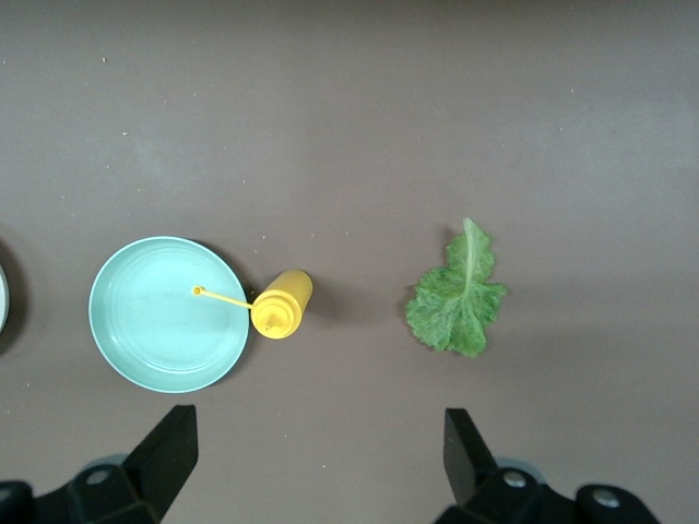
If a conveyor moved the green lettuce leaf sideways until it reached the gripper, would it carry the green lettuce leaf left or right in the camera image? Left
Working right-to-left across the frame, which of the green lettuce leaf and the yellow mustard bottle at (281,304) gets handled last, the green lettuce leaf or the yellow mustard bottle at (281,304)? The yellow mustard bottle
